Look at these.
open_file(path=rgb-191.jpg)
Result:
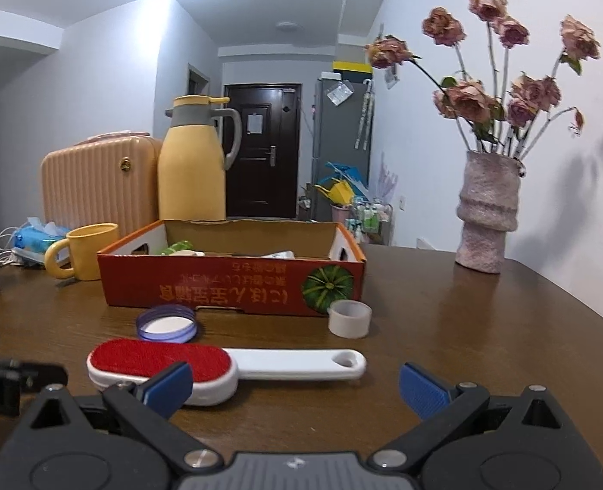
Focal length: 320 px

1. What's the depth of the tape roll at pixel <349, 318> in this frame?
~31.9 centimeters
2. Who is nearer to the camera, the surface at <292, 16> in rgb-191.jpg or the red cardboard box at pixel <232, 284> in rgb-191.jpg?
The red cardboard box at pixel <232, 284> in rgb-191.jpg
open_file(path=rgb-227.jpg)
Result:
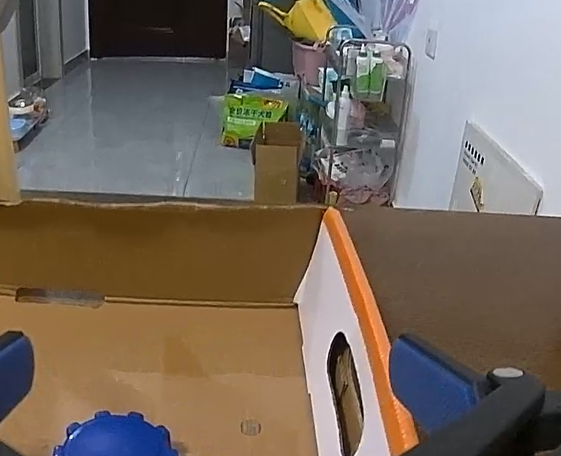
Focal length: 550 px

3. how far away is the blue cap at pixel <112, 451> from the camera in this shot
~20.9 centimeters
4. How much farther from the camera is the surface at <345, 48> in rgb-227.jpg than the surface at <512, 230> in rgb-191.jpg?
122.9 centimeters
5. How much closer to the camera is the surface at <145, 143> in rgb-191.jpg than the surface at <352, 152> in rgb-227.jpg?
138.5 centimeters
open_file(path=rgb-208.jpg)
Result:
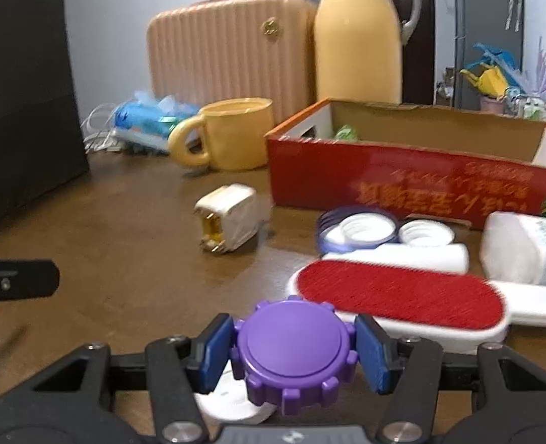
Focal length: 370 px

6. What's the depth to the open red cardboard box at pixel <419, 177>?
~29.9 centimeters
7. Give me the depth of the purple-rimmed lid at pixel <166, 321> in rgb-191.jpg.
~32.9 centimeters
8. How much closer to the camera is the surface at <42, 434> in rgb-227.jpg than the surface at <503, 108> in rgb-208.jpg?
168.9 centimeters
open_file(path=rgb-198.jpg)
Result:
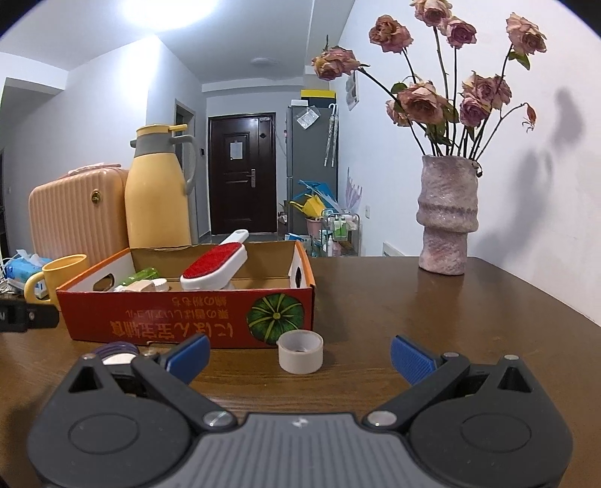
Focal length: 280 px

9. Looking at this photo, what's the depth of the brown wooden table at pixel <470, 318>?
~34.4 centimeters
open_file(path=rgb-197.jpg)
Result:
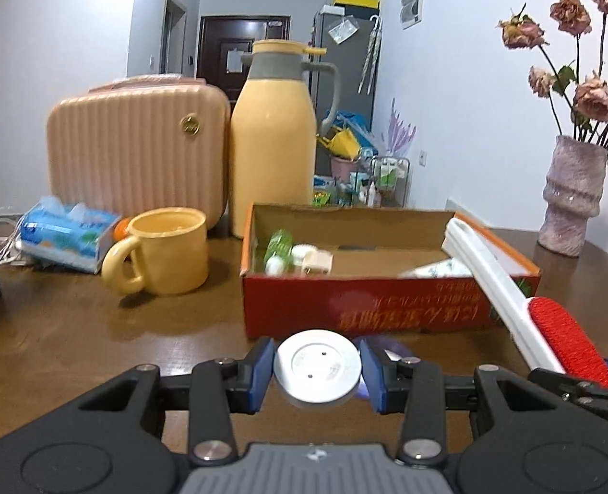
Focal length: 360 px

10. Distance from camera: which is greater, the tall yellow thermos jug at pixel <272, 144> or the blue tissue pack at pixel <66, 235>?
The tall yellow thermos jug
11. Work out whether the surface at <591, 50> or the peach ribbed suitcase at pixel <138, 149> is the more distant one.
The surface at <591, 50>
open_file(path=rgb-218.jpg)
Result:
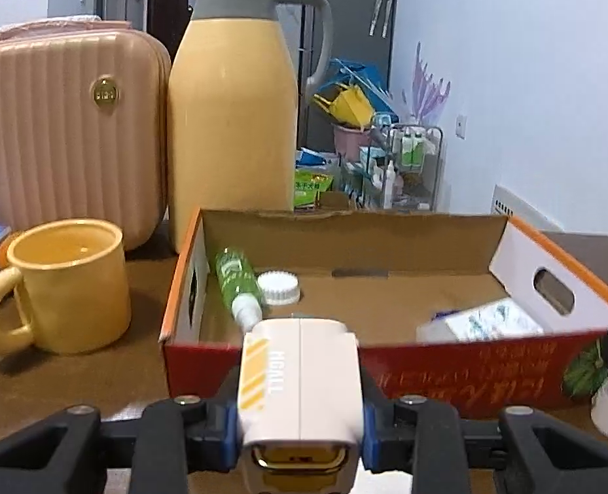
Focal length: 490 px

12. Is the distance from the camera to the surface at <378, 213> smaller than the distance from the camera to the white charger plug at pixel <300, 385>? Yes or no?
No
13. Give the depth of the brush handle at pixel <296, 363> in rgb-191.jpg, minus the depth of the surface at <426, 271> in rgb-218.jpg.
-26.3 centimeters
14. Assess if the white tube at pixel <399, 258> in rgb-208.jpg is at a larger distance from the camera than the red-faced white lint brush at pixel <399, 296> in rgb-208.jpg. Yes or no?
Yes
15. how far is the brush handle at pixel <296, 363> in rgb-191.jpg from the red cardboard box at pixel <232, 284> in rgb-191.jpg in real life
~14.2 centimeters
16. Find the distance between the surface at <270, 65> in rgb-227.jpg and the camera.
~283.6 centimeters
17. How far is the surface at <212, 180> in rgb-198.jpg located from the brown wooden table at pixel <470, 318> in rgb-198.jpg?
~475.0 centimeters
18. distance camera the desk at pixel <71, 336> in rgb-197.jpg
~30.5 centimeters
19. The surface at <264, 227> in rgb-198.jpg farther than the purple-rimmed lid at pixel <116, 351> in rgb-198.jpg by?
~445.7 centimeters
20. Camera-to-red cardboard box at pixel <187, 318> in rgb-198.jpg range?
~27.3 centimeters
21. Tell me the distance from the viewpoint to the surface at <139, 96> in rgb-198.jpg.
~209.8 centimeters
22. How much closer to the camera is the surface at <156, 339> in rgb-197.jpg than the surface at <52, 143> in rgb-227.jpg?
239.3 centimeters
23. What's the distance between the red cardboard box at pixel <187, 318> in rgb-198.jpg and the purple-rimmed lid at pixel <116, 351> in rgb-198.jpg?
~9.8 centimeters
